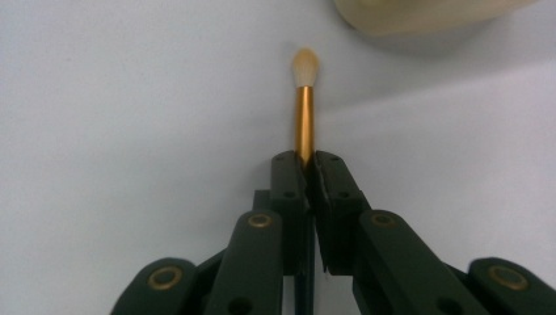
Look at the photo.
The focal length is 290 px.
Estimate depth: the gold-handled brush near (303, 118). No need to be exact.
about 4 inches
From this vantage point, how far off is pixel (163, 16)? No need to be exact.
about 4 inches
Looking at this photo, what's the depth of pixel (118, 264)? No need to be exact.
about 4 inches
